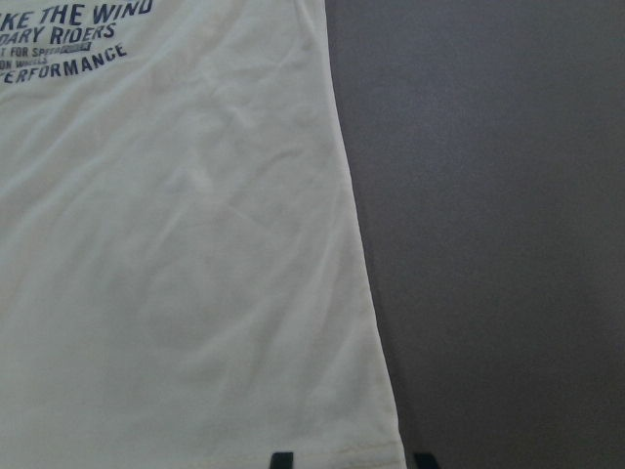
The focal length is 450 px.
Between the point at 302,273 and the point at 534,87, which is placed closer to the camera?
the point at 302,273

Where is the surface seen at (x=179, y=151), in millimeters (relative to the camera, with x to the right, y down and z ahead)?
(-69, -42, 232)

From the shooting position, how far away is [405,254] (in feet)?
0.669

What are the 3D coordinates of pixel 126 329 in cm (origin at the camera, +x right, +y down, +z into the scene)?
(-8.0, 4.1, 19.3)

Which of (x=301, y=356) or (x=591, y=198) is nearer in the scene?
(x=301, y=356)

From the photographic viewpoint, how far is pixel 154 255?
0.680 ft

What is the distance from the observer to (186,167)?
228 mm

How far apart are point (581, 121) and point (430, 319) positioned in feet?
0.436

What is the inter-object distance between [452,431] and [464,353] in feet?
0.100

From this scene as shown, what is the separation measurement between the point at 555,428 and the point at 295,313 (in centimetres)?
10.9

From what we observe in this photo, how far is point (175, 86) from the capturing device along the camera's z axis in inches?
9.86

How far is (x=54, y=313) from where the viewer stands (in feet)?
0.650

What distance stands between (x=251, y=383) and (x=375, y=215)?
93mm

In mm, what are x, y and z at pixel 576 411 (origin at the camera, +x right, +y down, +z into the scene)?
(101, 69, 173)

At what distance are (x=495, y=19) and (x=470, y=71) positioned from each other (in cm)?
4.5

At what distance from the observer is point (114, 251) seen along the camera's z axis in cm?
20.9

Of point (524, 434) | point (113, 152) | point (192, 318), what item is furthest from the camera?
point (113, 152)

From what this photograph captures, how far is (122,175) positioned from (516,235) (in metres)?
0.191

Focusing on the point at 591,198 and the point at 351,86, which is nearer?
the point at 591,198

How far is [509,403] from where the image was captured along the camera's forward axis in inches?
6.91

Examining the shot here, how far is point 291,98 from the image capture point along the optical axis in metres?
0.244

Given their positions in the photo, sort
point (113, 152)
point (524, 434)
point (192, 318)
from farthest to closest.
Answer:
point (113, 152)
point (192, 318)
point (524, 434)

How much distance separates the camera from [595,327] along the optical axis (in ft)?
0.609
